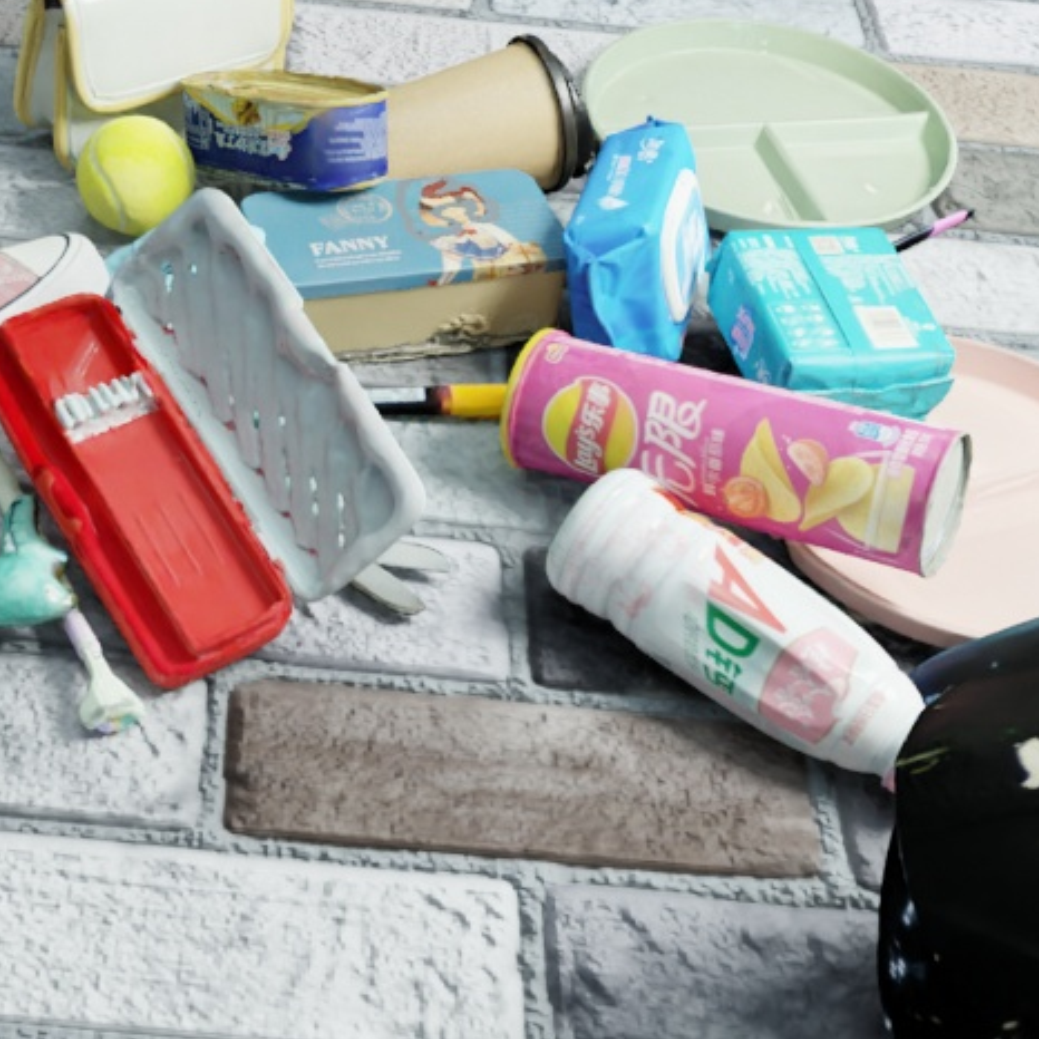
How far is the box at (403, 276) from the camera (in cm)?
109.5
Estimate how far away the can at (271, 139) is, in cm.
112.3
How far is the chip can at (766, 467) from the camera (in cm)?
96.8
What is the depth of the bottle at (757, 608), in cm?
91.5
